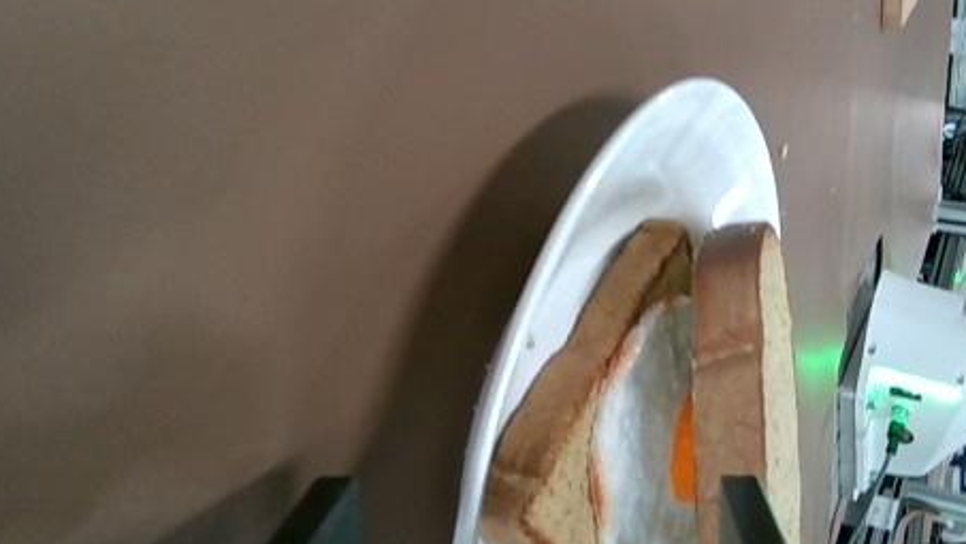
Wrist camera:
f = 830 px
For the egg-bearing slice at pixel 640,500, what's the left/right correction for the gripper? 2.5cm right
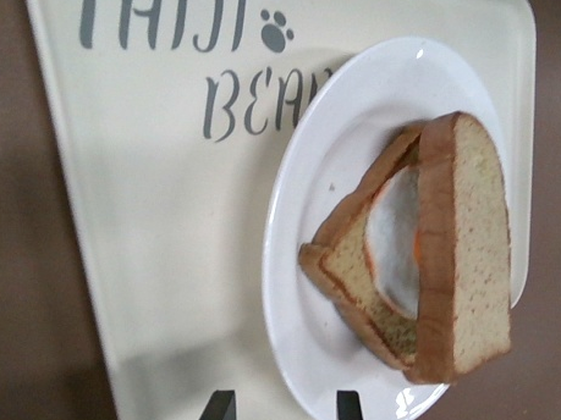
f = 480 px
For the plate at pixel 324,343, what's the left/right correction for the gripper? 1.5cm right
